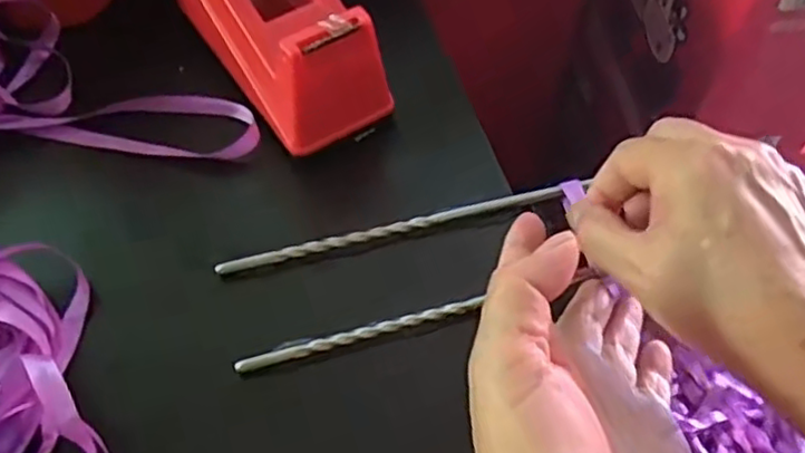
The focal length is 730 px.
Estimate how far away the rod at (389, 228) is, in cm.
35.0
